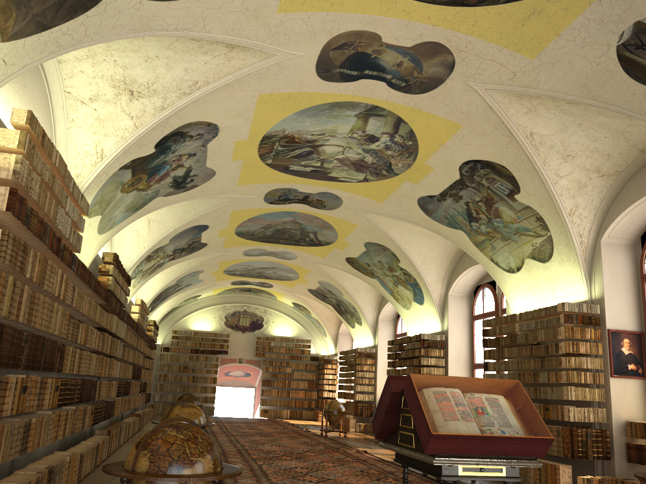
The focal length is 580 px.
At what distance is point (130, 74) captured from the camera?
9.68 m

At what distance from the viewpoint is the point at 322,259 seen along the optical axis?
24.5 m

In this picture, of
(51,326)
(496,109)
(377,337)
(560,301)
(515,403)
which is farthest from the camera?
(377,337)

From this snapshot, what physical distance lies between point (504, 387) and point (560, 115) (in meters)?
6.66

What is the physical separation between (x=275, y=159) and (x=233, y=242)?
867 cm

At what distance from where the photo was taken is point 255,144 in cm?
1341

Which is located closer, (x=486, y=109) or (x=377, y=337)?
(x=486, y=109)

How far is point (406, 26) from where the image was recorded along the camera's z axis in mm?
9264

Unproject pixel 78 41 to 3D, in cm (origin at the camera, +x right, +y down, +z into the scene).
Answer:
(-300, -246, 710)

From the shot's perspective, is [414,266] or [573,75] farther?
[414,266]

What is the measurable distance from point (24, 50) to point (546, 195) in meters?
10.2

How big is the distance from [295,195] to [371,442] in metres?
9.73

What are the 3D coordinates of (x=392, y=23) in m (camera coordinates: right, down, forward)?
(1.11, -3.48, 9.20)

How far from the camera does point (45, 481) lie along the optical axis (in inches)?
292

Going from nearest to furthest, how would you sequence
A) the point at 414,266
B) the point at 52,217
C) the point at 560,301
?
the point at 52,217 < the point at 560,301 < the point at 414,266

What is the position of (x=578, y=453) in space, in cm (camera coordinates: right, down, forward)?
(503, 417, 1127)

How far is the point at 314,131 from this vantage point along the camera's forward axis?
13079 mm

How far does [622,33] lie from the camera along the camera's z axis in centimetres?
833

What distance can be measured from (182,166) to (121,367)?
25.1ft

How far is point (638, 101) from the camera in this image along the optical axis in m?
9.20

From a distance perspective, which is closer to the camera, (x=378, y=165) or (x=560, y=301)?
(x=560, y=301)

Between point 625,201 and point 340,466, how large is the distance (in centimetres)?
867

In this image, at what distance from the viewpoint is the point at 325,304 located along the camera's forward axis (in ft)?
103
